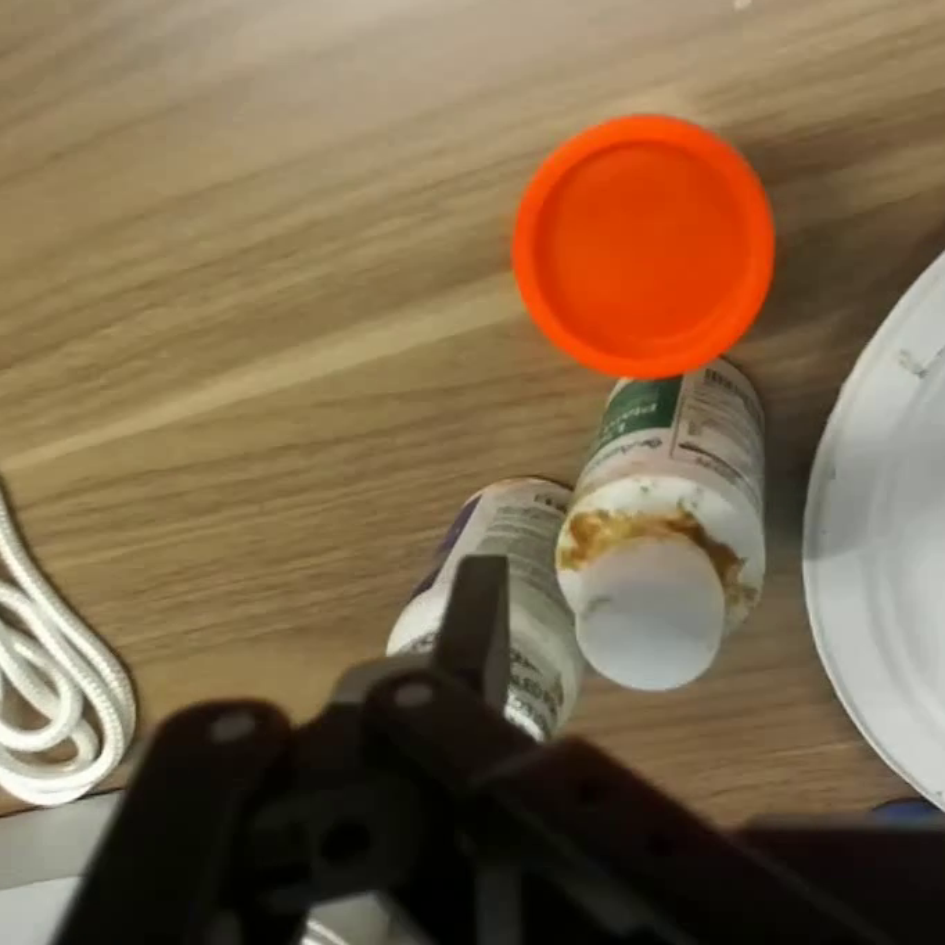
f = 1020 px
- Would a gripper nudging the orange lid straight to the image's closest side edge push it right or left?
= right
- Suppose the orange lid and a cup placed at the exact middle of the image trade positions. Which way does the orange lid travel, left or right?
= left
